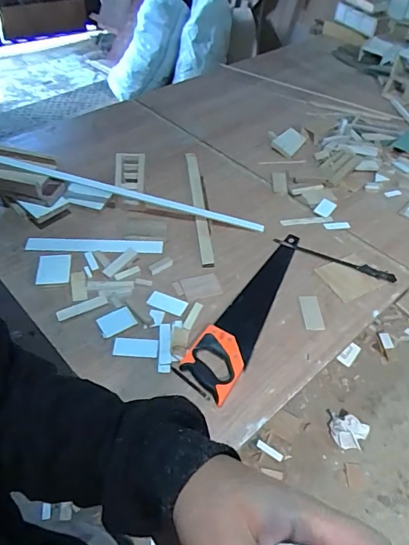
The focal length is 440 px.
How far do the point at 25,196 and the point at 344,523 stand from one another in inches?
45.36

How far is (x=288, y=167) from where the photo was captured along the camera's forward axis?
4.682ft

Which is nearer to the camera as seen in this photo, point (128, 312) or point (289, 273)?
point (128, 312)

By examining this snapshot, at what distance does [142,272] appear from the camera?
1.085 metres

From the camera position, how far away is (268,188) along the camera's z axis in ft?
4.422

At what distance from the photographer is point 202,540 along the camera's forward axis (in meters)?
0.230

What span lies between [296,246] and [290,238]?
29 millimetres

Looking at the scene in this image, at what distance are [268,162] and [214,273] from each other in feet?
1.970

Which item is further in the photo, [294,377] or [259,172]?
[259,172]

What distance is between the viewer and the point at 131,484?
0.927 feet

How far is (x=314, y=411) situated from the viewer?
1664mm

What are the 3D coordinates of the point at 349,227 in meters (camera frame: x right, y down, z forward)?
(0.410, -0.127, 1.240)

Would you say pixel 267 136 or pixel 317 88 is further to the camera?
pixel 317 88

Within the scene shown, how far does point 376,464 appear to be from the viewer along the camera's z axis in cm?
154.9

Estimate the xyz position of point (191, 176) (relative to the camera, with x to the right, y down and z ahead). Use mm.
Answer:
(-42, -308, 1410)

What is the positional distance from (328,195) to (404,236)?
248mm

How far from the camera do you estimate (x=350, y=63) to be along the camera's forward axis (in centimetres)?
211.9

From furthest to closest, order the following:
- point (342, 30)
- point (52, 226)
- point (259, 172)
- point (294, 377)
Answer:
point (342, 30), point (259, 172), point (52, 226), point (294, 377)

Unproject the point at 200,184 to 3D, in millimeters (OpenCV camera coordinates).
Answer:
(-11, -273, 1366)

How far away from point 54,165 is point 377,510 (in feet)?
4.851

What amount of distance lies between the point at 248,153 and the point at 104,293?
78.4 centimetres

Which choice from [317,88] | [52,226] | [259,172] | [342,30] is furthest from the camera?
[342,30]

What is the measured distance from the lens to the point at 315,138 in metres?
1.508
